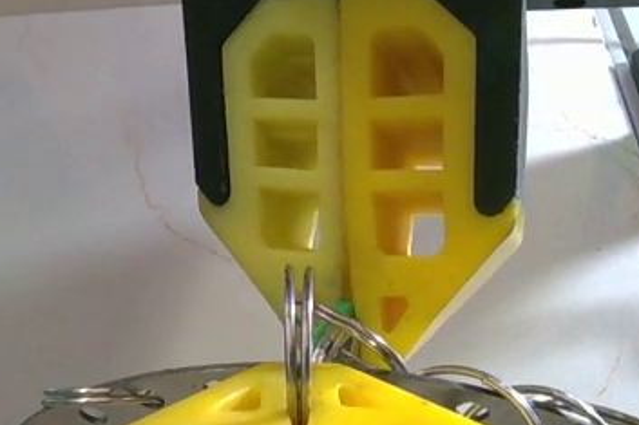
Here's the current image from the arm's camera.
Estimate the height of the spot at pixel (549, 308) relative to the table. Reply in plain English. Measured up from the table, the spot at pixel (549, 308) is at 0 millimetres.
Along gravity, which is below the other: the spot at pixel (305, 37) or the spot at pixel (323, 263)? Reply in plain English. Of the spot at pixel (305, 37) and the spot at pixel (323, 263), the spot at pixel (323, 263) is lower.
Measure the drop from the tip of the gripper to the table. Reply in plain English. The tool tip's height over the table is 194 millimetres.
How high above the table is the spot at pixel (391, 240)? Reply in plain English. Measured up from the table, the spot at pixel (391, 240) is at 194 millimetres.
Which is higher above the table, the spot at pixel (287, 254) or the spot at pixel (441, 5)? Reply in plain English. Of the spot at pixel (287, 254) and the spot at pixel (441, 5), the spot at pixel (441, 5) is higher.
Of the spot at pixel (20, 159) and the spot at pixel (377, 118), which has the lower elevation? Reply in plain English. Of the spot at pixel (20, 159) and the spot at pixel (377, 118), the spot at pixel (20, 159) is lower.
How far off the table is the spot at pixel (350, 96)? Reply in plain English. The spot at pixel (350, 96) is 217 millimetres above the table.
